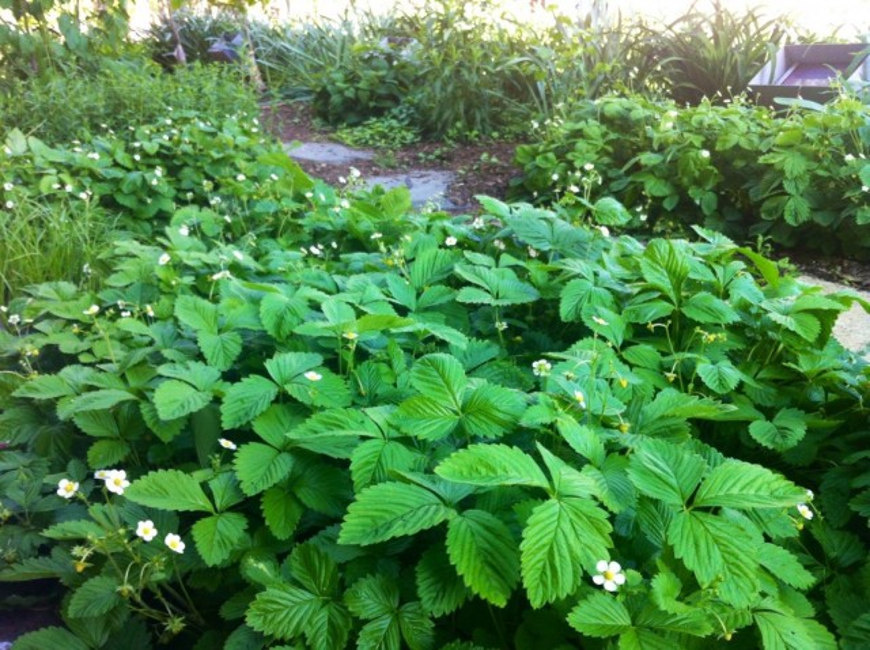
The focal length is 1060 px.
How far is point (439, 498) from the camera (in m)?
0.62
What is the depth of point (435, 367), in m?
0.66
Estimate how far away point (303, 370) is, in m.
0.68
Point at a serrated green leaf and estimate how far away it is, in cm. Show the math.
Position in the image: (492, 467)
Opposite edges: (438, 465), (543, 472)
Size in pixels = sqrt((543 - 438)^2 + (472 - 465)^2) = 105 px
True size: about 6.0 cm
Depth = focal length * true size / size in pixels = 1060 * 6.0 / 105 = 60.6 cm
